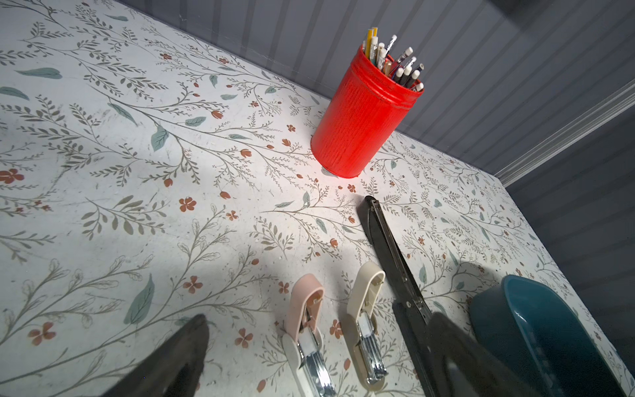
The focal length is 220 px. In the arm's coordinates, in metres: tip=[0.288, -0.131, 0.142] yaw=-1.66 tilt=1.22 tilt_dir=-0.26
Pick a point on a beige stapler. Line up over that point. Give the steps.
Beige stapler: at (364, 309)
Going straight down, the gripper lands at: (249, 366)
Gap right in the image ≈ 0.099 m
Gap up in the image ≈ 0.045 m
Image right, in the arm's axes = (cos(yaw), sin(yaw)) = (cos(-1.66), sin(-1.66)) = (-0.089, -0.996)
Image up, in the arm's axes = (-sin(yaw), cos(yaw)) = (0.996, -0.089)
Move = gap right · image right + gap up · image up = 0.099 · (-0.089, -0.996) + 0.045 · (0.996, -0.089) = (0.036, -0.103) m
Target = tip + move = (0.288, -0.131) + (0.036, -0.103) = (0.324, -0.234) m
Length of the move = √(0.036² + (-0.103)²) = 0.109 m
Lined up to begin with (within 0.02 m)? 0.109 ≥ 0.02, so no
